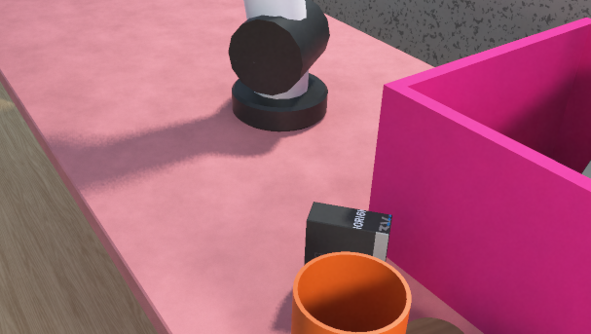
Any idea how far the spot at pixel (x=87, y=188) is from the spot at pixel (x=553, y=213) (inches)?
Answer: 18.7 inches.
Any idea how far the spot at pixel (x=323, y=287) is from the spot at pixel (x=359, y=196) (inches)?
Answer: 9.7 inches.
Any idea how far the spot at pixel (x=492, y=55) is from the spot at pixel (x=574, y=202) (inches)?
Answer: 8.4 inches.
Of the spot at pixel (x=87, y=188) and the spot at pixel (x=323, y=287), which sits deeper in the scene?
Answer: The spot at pixel (x=87, y=188).
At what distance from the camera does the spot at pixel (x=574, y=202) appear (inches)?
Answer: 16.4 inches.
